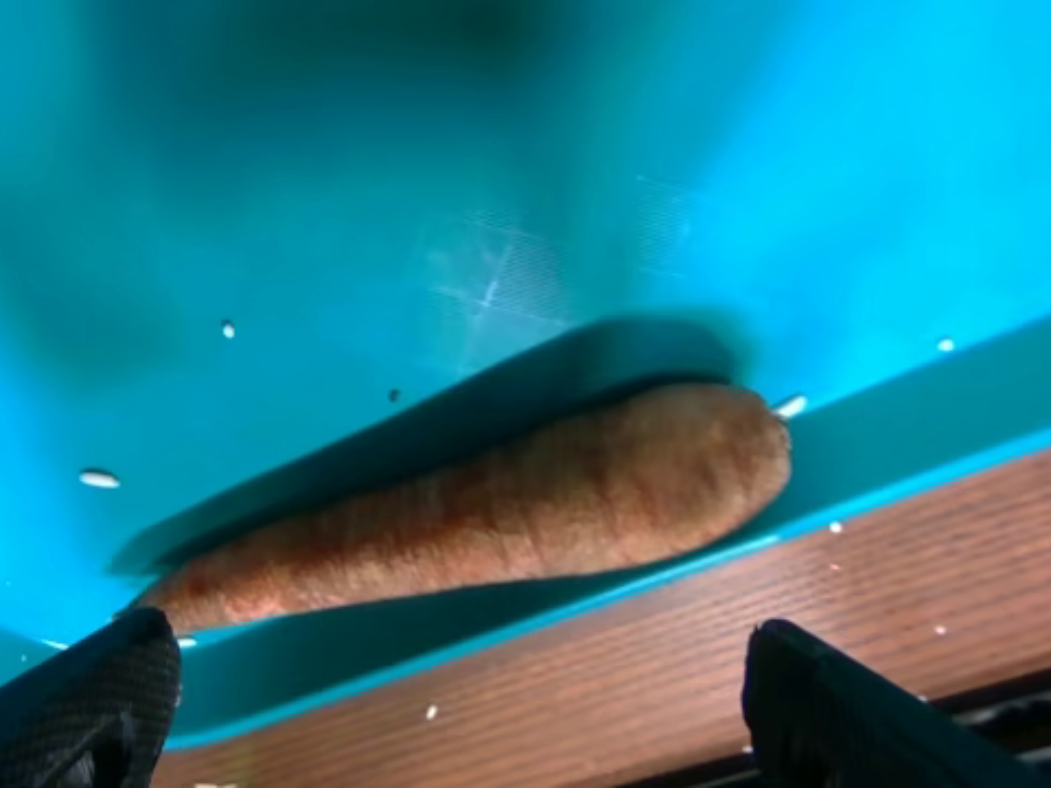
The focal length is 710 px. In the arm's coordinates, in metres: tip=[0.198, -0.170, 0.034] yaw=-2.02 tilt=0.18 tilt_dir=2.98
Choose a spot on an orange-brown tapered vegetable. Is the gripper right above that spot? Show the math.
Orange-brown tapered vegetable: pixel (620, 489)
Going straight down, the gripper lands at: (451, 525)
Offset right in the picture ≈ 0.025 m
Offset up in the picture ≈ 0.010 m
Picture right, in the arm's axes = (cos(yaw), sin(yaw)) = (cos(-2.02), sin(-2.02)) = (-0.434, -0.901)
Picture up, in the arm's axes = (-sin(yaw), cos(yaw)) = (0.901, -0.434)
Move = offset right × picture right + offset up × picture up = 0.025 × (-0.434, -0.901) + 0.010 × (0.901, -0.434) = (-0.002, -0.027) m
Goal = tip + move = (0.198, -0.170) + (-0.002, -0.027) = (0.196, -0.197) m
Distance to move = √((-0.002)² + (-0.027)²) = 0.027 m
Lined up (within 0.02 m)? 0.027 ≥ 0.02, so no
